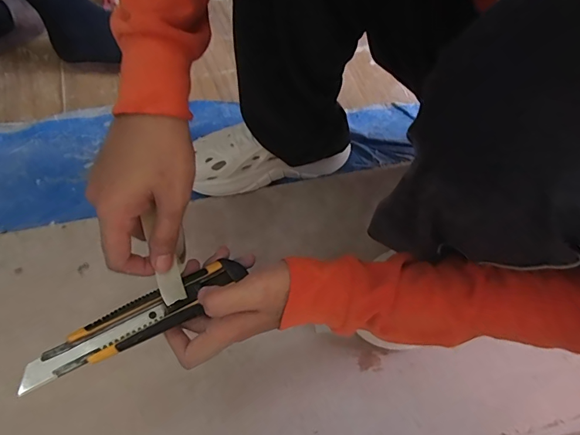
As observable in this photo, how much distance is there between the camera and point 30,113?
68.5 cm

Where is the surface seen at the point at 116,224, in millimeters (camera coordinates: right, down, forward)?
(-115, 5, 266)

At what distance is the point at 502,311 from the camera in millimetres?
293

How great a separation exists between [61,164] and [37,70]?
237mm

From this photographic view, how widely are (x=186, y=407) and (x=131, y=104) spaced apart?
0.351 meters

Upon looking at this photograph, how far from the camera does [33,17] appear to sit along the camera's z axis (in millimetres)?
759

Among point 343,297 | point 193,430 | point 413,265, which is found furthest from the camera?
point 193,430

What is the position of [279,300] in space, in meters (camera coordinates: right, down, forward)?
(-0.007, 0.057, 0.280)

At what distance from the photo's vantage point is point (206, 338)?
0.966 ft

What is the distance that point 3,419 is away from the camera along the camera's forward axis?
440 mm

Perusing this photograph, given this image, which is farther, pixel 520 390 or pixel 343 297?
pixel 520 390

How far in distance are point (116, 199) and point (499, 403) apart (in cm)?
48.6

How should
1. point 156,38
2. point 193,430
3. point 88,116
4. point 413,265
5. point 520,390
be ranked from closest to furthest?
point 156,38 → point 413,265 → point 193,430 → point 520,390 → point 88,116

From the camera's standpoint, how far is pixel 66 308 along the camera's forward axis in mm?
509

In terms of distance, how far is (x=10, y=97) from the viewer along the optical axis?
703mm

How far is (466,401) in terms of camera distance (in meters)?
0.488

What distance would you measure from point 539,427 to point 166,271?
0.462 meters

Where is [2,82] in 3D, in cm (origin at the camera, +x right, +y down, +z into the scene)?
(-52.2, -24.5, 72.1)

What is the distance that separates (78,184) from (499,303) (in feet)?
1.911

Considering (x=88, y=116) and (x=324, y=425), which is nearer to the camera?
(x=324, y=425)

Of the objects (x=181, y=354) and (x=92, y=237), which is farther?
(x=92, y=237)

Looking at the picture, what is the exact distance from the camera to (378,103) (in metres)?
0.751
